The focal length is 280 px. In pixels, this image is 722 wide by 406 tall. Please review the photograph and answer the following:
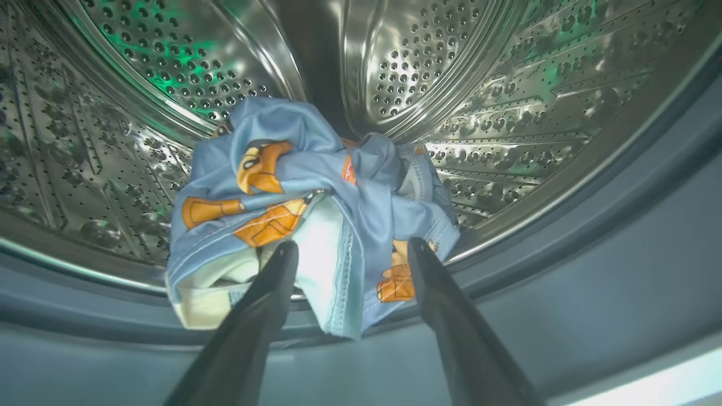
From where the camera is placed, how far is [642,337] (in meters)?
0.097

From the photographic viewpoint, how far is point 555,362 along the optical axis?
0.112m

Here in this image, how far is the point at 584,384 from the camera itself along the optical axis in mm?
103
